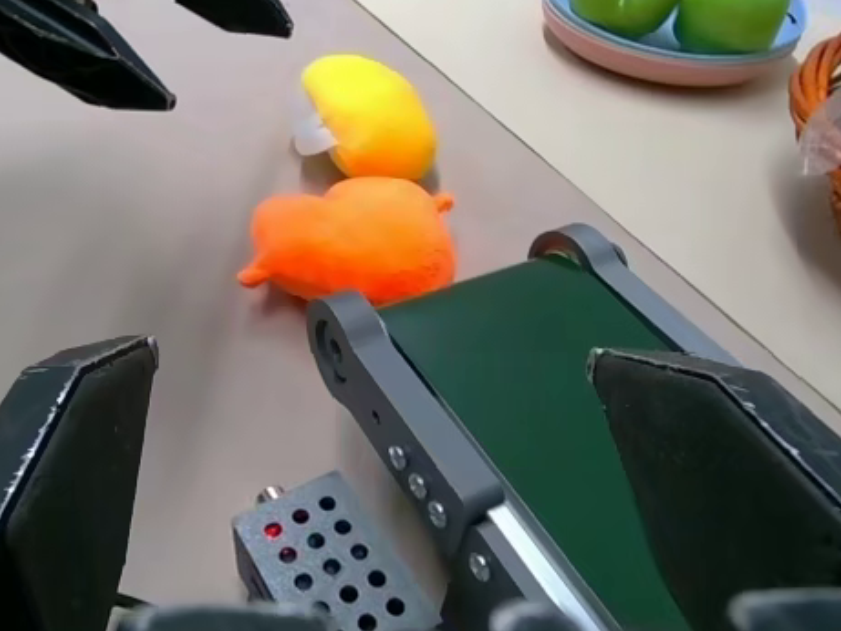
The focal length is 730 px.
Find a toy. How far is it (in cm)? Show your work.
Pixel: (373, 237)
Endpoints: (251, 232), (453, 245)
Size in the image = √((453 - 251)² + (245 - 232)²) = 202 px
Real size ≈ 9.2 cm
Distance from the camera = focal length × real size / size in the image = 730 × 9.2 / 202 = 33.2 cm
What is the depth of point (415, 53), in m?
0.56
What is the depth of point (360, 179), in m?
0.35
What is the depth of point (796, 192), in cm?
42.8
